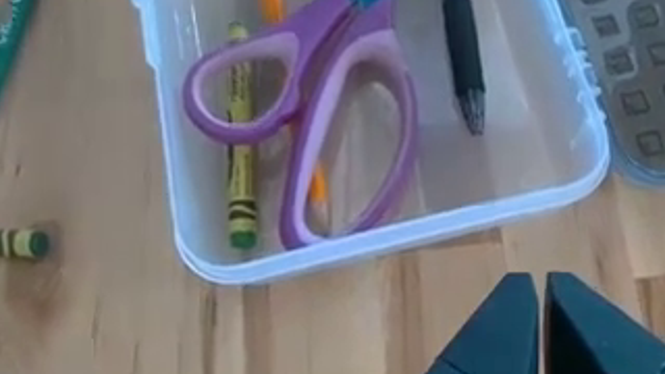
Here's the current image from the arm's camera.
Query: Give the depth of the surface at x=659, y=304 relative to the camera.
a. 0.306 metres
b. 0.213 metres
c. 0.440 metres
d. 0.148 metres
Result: b
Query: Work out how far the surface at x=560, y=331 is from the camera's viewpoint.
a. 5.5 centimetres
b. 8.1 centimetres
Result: b
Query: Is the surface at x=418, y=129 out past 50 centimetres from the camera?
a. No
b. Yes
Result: a
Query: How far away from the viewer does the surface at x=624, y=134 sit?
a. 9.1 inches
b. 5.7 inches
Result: a
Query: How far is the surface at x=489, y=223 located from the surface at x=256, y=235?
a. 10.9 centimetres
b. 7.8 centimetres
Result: b
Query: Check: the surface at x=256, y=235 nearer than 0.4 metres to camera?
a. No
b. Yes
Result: b
